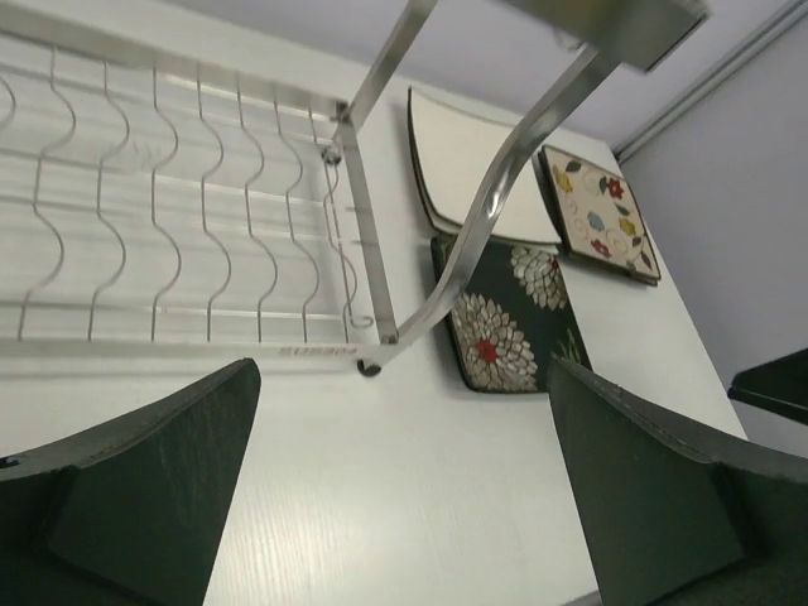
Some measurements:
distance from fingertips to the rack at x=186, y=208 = 0.38 m
